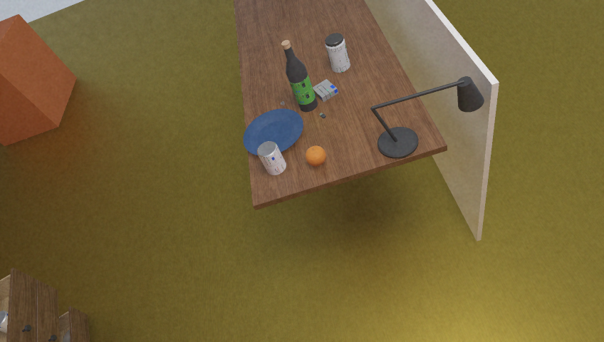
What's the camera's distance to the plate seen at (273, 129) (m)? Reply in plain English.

Roughly 1.57 meters.

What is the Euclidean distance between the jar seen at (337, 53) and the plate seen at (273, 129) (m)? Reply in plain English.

0.40 meters

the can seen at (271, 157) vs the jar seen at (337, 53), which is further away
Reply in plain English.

The jar.

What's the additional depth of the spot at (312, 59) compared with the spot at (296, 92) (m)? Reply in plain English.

About 0.28 meters.

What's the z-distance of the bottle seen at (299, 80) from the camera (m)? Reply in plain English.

Around 1.46 meters.

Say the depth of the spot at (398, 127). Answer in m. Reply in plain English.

It's roughly 1.37 meters from the lens.

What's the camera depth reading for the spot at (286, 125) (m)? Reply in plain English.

Roughly 1.56 meters.

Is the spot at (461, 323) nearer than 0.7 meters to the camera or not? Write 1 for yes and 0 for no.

0

